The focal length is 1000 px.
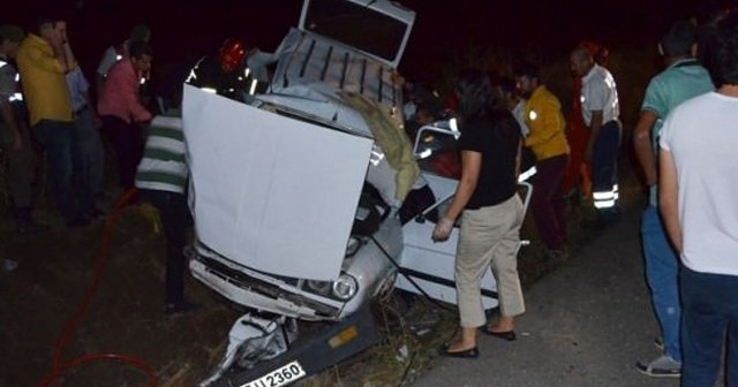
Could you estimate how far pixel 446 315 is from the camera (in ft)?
21.0

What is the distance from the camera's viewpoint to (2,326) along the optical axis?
6.83 m

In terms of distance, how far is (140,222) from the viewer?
26.1 feet

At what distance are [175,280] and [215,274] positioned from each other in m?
1.14

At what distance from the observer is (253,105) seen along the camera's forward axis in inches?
233

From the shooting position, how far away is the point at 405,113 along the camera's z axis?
854 cm

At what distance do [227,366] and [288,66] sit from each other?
3541mm

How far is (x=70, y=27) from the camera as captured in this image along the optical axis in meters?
14.7

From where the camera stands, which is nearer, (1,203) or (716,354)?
(716,354)

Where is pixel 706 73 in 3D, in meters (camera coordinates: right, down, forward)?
(1.56, -0.56, 4.63)

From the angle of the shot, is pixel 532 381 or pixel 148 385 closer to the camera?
pixel 532 381

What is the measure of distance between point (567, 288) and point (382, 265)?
4.34 ft

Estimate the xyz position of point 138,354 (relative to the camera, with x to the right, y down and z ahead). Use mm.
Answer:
(-1557, 1089, 6777)

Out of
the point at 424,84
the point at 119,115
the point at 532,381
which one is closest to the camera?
the point at 532,381

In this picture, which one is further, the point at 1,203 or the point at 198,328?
the point at 1,203

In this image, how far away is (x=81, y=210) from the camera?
7.86 metres

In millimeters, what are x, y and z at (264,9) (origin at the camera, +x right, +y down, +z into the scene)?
(-1824, -3215, 17500)

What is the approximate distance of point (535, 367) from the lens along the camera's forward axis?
208 inches

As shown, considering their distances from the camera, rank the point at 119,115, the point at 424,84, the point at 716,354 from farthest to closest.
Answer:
the point at 424,84 > the point at 119,115 > the point at 716,354

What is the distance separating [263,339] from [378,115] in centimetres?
169

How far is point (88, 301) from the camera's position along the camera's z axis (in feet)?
23.4

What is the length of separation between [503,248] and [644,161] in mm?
1070

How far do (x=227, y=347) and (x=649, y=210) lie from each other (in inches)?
104
